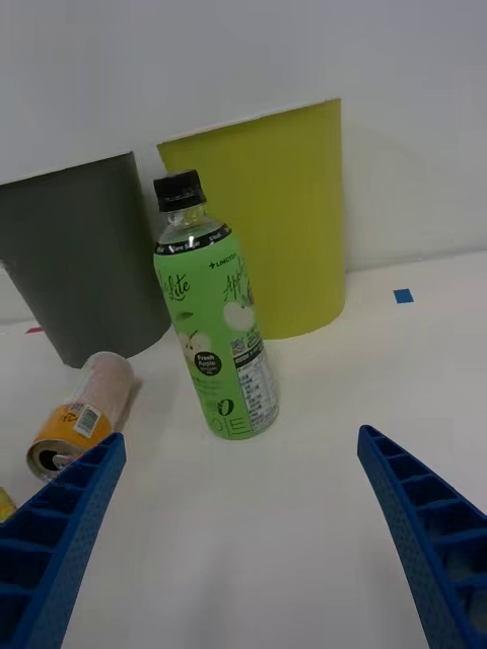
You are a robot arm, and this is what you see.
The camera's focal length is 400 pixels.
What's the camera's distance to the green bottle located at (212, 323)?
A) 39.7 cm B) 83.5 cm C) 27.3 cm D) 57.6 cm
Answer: C)
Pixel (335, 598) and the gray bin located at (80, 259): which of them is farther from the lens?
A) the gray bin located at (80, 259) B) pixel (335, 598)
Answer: A)
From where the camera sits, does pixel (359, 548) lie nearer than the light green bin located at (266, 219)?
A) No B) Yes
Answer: B)
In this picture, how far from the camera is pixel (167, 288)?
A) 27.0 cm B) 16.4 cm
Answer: A)
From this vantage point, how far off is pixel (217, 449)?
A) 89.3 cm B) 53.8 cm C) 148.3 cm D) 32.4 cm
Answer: D)
